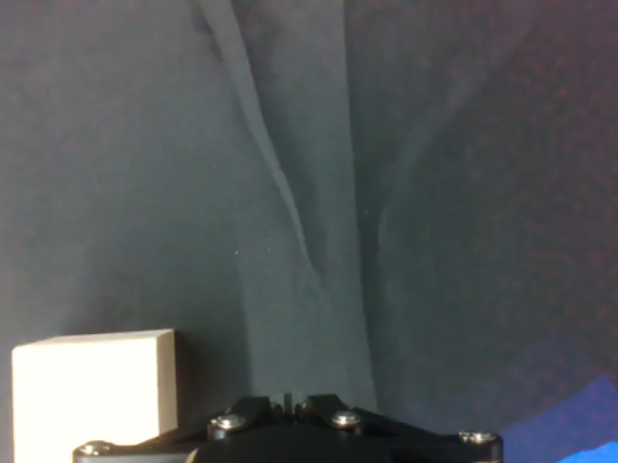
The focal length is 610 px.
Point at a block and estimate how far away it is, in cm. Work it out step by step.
Pixel: (94, 381)
Endpoints: (13, 410), (174, 403)
Apparent size = sqrt((174 - 13)^2 + (410 - 403)^2) = 161 px
Actual size ≈ 7.0 cm
Distance from the camera = focal length * actual size / apparent size = 610 * 7.0 / 161 = 26.5 cm
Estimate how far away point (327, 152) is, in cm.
33.4
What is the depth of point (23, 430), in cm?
25.6
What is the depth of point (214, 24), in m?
0.337
